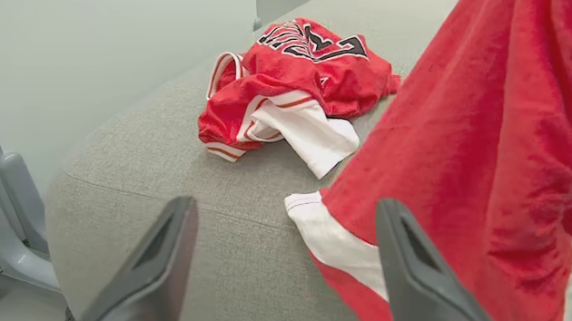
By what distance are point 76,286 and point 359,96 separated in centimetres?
38.6

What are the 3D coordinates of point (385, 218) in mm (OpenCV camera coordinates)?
(23, 13, 101)

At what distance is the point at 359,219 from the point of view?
0.273 metres

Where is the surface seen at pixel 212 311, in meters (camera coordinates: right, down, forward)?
(-0.070, 0.145, 0.416)

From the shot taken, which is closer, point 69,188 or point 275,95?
point 275,95

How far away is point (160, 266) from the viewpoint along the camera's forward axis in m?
0.084

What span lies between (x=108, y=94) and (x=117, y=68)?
2.32 inches

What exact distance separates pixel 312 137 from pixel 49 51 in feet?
1.880

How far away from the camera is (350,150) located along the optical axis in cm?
42.7

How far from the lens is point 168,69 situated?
3.492 ft

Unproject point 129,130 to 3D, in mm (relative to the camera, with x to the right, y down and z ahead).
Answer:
(-180, -35, 510)

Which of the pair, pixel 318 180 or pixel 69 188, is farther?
pixel 69 188

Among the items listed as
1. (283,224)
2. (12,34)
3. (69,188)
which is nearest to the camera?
(283,224)

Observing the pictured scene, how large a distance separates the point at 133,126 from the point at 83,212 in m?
0.116

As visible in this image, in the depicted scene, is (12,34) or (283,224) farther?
(12,34)

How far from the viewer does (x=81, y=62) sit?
819mm

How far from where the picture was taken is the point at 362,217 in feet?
0.883

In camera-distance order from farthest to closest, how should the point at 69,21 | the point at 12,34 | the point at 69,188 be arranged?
the point at 69,21
the point at 12,34
the point at 69,188

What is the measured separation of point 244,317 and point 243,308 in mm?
10

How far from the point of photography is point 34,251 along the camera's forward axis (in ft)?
2.437

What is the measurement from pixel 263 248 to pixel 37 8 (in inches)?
23.82

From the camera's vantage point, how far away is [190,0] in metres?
1.108

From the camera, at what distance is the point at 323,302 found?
366mm
